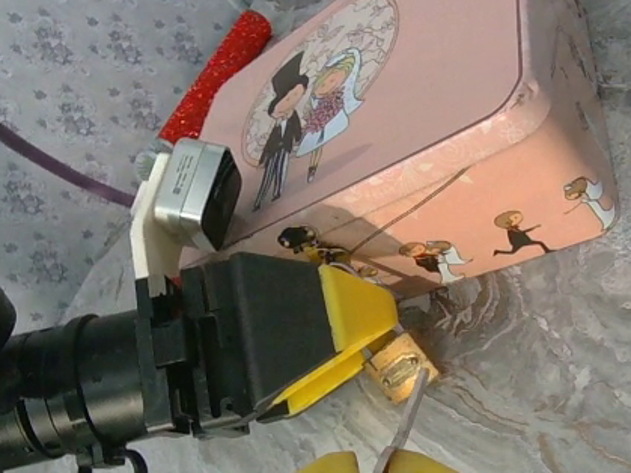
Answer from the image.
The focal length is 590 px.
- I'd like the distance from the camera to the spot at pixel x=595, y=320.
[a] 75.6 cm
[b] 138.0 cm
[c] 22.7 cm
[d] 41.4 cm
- c
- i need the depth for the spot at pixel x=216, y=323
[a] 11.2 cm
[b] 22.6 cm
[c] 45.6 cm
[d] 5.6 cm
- b
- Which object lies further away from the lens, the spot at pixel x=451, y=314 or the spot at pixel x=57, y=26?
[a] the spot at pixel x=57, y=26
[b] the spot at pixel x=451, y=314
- a
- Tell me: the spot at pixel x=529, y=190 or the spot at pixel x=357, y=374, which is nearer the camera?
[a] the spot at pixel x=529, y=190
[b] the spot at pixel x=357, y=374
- a
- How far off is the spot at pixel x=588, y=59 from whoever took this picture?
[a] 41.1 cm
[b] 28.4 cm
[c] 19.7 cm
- b
